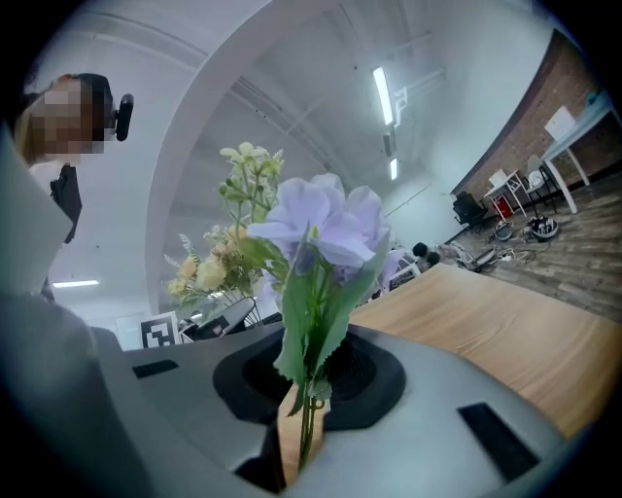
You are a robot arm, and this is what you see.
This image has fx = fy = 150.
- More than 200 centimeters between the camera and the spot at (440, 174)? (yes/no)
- yes
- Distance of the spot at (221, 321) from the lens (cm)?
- approximately 19.6 centimeters
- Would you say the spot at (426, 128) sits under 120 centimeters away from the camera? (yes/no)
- no
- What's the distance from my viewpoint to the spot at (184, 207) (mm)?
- approximately 2384 millimeters
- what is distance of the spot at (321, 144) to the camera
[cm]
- approximately 266.2 centimeters
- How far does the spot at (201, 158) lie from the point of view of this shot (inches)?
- approximately 72.5 inches
